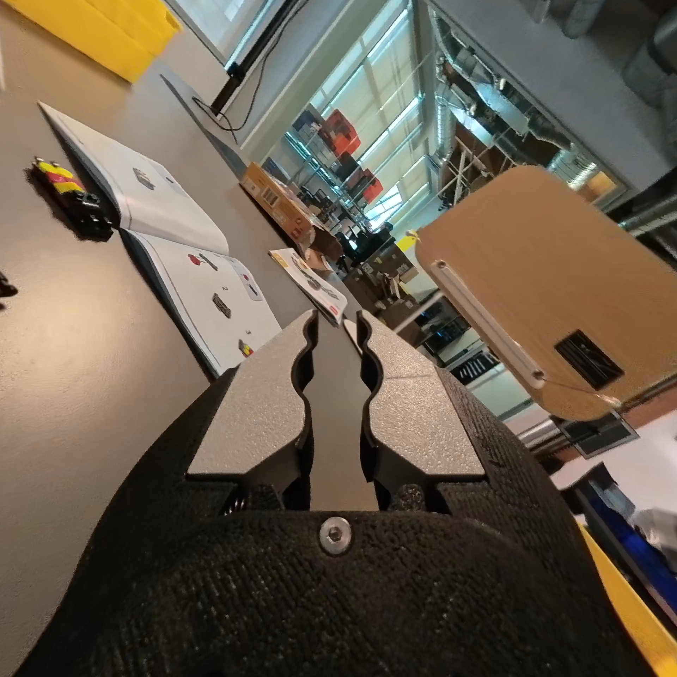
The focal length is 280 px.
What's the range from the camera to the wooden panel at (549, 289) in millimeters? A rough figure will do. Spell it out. three hundred eighty-nine millimetres
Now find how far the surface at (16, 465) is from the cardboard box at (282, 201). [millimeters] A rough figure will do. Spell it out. four hundred eighty millimetres
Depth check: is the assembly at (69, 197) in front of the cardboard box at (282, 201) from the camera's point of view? yep
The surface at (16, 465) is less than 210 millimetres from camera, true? yep
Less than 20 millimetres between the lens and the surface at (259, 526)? nope
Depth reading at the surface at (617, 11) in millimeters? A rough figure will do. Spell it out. two thousand twenty-seven millimetres
